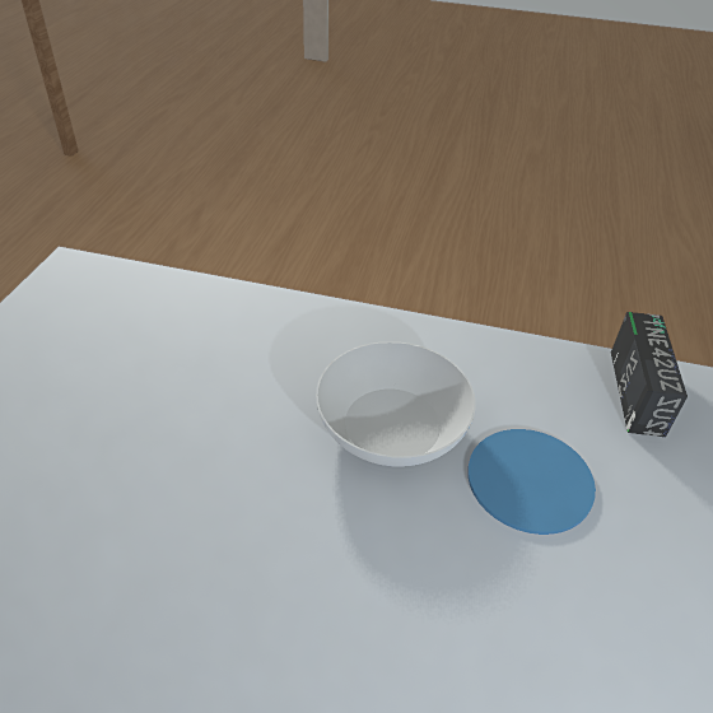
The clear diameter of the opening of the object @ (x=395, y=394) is 11.9 centimeters.
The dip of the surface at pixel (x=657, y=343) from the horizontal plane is 0°.
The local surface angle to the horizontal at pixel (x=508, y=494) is 0°.
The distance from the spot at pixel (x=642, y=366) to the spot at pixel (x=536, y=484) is 13.1 centimeters.
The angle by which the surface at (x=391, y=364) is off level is 54°.
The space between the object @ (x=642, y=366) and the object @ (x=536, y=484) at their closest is 5.3 centimeters.
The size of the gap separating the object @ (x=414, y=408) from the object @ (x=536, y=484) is 1.9 centimeters.
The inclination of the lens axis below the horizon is 43°.
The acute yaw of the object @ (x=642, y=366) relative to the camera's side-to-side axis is 82°.
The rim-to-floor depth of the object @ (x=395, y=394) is 3.3 centimeters.
